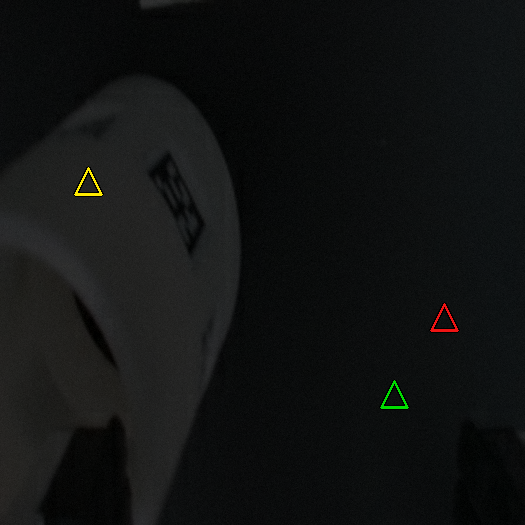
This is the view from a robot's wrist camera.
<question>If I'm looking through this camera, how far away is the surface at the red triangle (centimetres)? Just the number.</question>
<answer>18.8</answer>
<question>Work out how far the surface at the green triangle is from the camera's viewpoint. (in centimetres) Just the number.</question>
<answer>19.4</answer>
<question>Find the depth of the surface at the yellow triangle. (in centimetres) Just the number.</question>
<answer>9.7</answer>
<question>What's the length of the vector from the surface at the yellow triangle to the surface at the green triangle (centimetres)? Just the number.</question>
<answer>15.8</answer>
